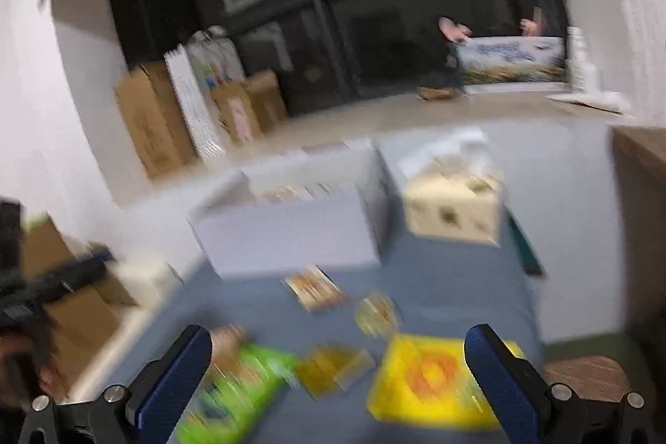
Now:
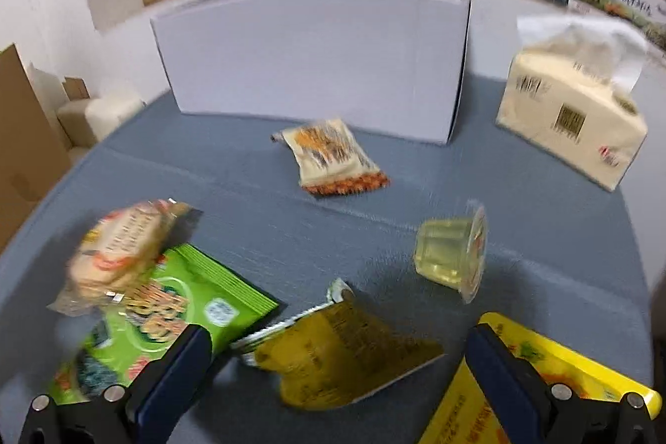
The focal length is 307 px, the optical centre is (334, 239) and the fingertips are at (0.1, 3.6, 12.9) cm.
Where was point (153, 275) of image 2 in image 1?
[237, 361]
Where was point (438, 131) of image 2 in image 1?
[370, 255]
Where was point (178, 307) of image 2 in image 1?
[255, 371]
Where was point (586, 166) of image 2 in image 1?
[471, 236]
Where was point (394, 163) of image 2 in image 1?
[350, 283]
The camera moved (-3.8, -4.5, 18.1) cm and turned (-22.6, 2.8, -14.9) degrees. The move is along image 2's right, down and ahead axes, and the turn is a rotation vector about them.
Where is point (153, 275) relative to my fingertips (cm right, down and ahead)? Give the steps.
Same point in image 1: (237, 361)
Lens distortion: too large to triangulate
Estimated depth ≈ 14.9 cm
Right of the camera ≈ -10.1 cm
Down from the camera ≈ 2.0 cm
From the fingertips = (right, down, depth) - fingertips = (-10.1, 2.0, 14.9) - (0.1, 3.6, 12.9) = (-10.2, -1.6, 2.0) cm
Between the fingers? no
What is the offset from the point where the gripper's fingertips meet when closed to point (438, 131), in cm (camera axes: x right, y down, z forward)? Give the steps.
Same point in image 1: (370, 255)
Lens distortion: too large to triangulate
Estimated depth ≈ 22.0 cm
Right of the camera ≈ 8.2 cm
Down from the camera ≈ -8.5 cm
From the fingertips = (right, down, depth) - fingertips = (8.2, -8.5, 22.0) - (0.1, 3.6, 12.9) = (8.1, -12.1, 9.1) cm
Between the fingers? no
